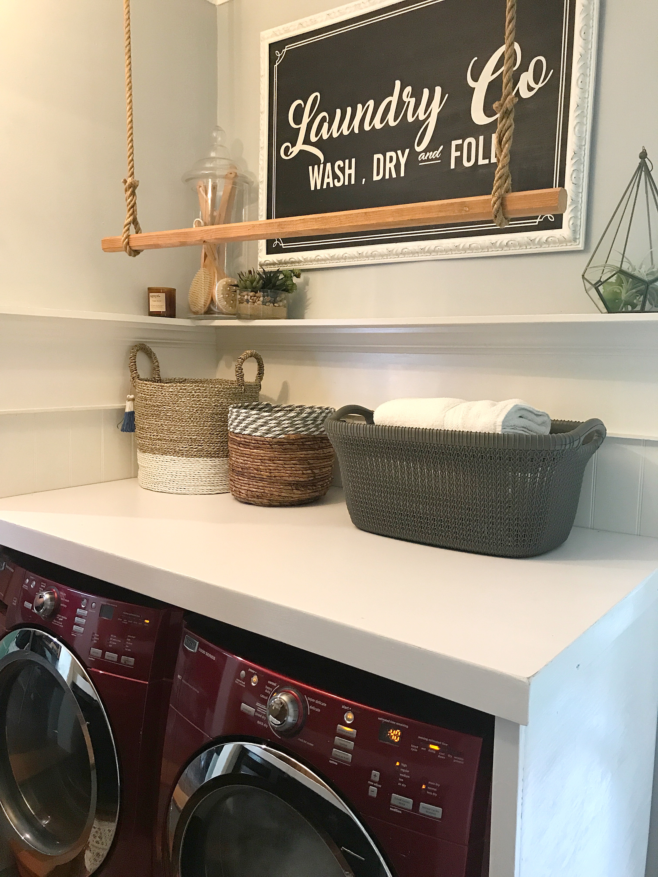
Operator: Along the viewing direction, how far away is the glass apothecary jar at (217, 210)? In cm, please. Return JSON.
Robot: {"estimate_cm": 266}
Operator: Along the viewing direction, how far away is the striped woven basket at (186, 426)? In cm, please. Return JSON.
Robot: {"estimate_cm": 249}
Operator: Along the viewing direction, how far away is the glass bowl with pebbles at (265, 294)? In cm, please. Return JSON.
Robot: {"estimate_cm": 260}
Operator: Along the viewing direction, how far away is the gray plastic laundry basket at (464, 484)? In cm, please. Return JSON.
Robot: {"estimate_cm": 199}
